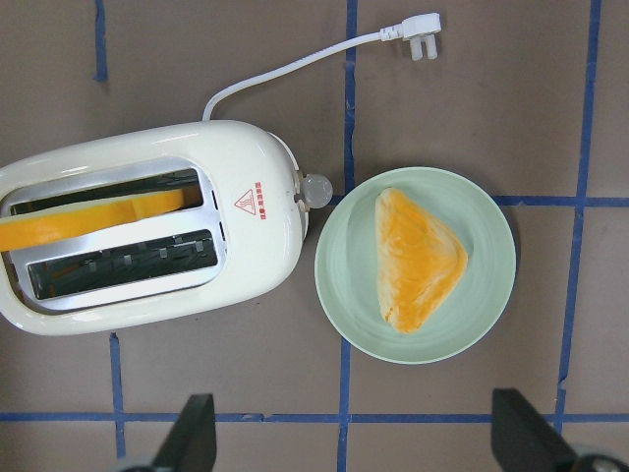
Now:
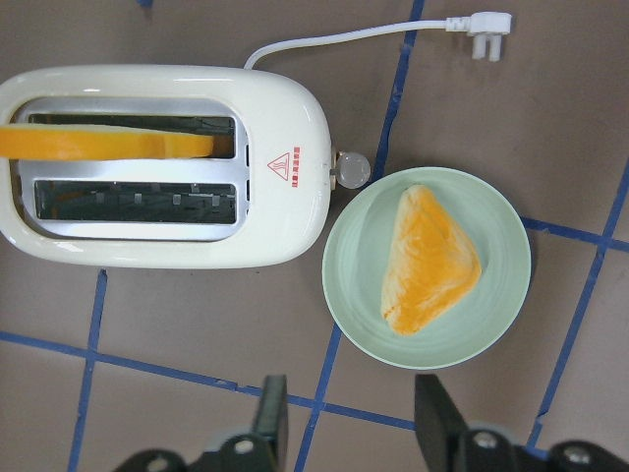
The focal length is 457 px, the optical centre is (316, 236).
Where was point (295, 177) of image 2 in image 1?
[262, 210]
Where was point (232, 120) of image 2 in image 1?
[195, 170]
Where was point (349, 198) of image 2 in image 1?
[327, 214]
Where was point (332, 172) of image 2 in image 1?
[297, 197]
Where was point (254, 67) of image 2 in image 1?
[211, 114]
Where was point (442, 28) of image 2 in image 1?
[378, 39]
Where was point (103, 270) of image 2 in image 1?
[113, 334]
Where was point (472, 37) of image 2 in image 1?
[408, 42]
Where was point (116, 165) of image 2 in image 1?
[95, 236]
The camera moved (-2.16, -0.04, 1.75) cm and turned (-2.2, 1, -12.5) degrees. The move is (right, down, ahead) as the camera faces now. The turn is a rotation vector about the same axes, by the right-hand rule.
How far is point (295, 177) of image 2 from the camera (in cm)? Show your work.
Match in image 1: (262, 210)
Lens distortion: small
Without the rotation = (262, 210) rotated by (2.2, -1, 12.5) degrees = (263, 180)
Disparity in x = 263 - 295 = -32 px
Pixels from centre = 263 - 316 = -53 px
Depth = (focal length * move right - pixels from centre * move ahead) / disparity = (457 * (-2.16) - (-53) * 1.75) / (-32) = (-987.12 - (-92.75)) / (-32) = -894.37 / (-32) = 27.9 cm
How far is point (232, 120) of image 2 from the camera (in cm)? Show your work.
Match in image 1: (195, 170)
Lens distortion: small
Without the rotation = (195, 170) rotated by (2.2, -1, 12.5) degrees = (205, 126)
Disparity in x = 205 - 232 = -27 px
Pixels from centre = 205 - 316 = -111 px
Depth = (focal length * move right - pixels from centre * move ahead) / disparity = (457 * (-2.16) - (-111) * 1.75) / (-27) = (-987.12 - (-194.25)) / (-27) = -792.87 / (-27) = 29.4 cm
